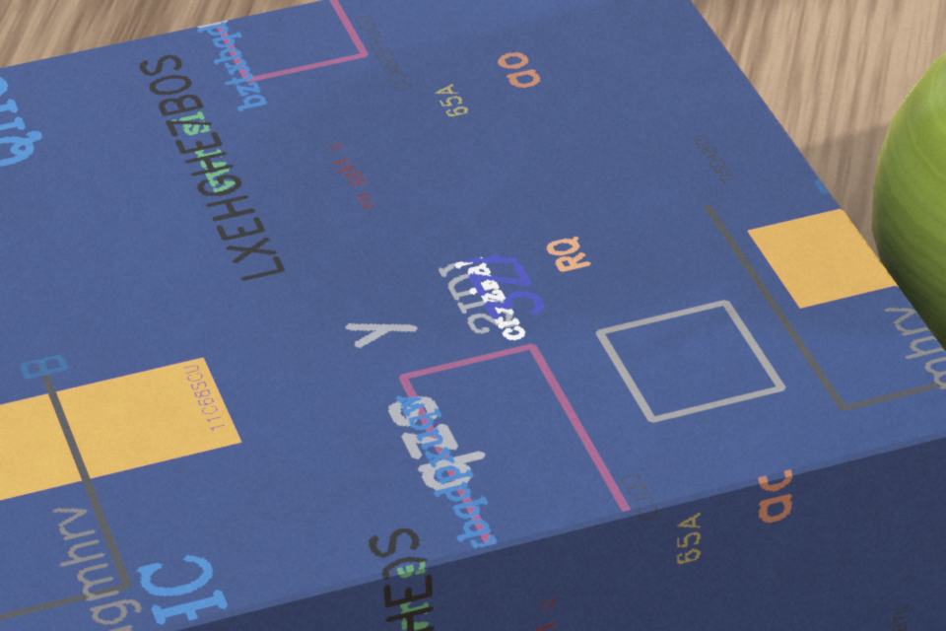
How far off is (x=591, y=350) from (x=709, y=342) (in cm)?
2.2

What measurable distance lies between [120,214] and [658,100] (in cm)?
11.3

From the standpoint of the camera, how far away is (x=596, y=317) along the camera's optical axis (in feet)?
2.199

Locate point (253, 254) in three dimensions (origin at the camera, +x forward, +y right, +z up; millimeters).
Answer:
(690, -42, 12)

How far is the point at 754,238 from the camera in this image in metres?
0.688

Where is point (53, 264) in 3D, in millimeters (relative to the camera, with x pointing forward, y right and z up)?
(689, -81, 10)

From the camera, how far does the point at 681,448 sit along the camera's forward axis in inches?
25.17

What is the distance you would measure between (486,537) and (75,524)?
0.073 m

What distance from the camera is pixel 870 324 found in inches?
26.21

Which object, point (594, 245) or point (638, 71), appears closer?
point (594, 245)

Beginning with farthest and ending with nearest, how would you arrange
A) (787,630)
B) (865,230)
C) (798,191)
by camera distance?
1. (865,230)
2. (798,191)
3. (787,630)

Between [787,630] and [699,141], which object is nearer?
[787,630]

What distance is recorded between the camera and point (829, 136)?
806 mm

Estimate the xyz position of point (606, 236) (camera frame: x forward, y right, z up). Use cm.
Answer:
(69.0, 2.6, 1.5)

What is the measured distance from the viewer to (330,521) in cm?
62.7

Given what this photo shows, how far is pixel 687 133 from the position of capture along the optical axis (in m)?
0.717

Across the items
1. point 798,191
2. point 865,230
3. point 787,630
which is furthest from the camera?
point 865,230

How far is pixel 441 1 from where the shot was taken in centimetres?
75.8

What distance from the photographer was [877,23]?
0.841 m

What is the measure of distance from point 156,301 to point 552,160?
0.087 meters

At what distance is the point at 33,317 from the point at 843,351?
0.153m

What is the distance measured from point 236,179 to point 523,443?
0.101 metres
